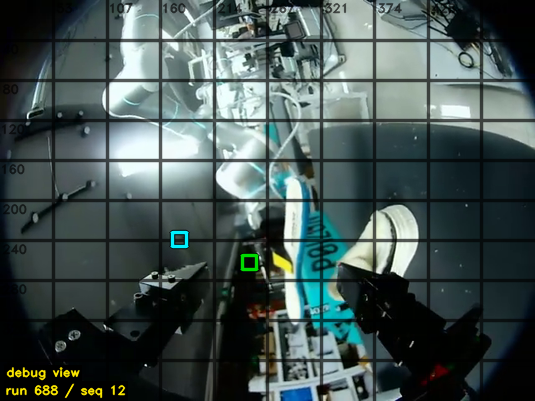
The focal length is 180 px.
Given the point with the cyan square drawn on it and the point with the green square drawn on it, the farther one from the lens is the point with the green square drawn on it.
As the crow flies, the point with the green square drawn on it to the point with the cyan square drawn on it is 87.0 inches.
